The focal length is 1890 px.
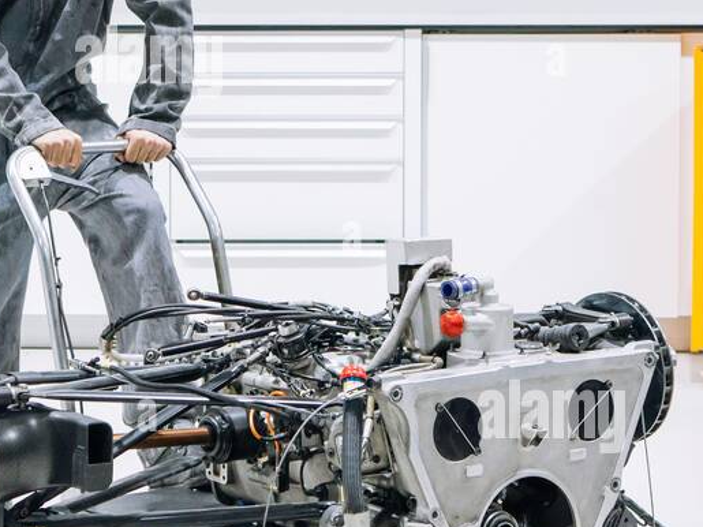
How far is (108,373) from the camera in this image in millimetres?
2193

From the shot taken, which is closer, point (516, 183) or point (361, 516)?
point (361, 516)

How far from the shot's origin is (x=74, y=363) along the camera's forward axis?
2277mm

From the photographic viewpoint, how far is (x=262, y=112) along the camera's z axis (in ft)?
14.7

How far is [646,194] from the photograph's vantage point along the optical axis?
4577 millimetres

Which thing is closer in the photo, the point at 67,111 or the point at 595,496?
the point at 595,496

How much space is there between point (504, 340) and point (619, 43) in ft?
8.13

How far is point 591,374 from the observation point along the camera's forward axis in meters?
2.17

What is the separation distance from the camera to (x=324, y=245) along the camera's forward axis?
4524mm

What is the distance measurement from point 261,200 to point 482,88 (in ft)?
1.93

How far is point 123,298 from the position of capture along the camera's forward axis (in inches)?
100.0

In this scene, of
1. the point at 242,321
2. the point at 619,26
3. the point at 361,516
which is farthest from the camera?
the point at 619,26

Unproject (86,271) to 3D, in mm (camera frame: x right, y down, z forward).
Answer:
(-631, 20, 4487)

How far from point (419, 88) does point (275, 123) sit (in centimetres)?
35

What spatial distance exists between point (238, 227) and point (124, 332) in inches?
79.0

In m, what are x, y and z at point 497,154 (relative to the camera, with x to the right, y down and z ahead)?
(0.35, -0.26, 4.54)

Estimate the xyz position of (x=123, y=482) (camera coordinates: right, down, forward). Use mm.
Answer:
(-269, 259, 2237)

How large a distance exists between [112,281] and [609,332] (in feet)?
2.19

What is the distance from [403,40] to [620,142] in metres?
0.57

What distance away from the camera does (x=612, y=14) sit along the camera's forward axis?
4.73m

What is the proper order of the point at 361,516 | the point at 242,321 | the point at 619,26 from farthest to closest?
the point at 619,26 → the point at 242,321 → the point at 361,516

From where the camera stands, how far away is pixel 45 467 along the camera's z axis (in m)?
2.04

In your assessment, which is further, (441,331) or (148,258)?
(148,258)
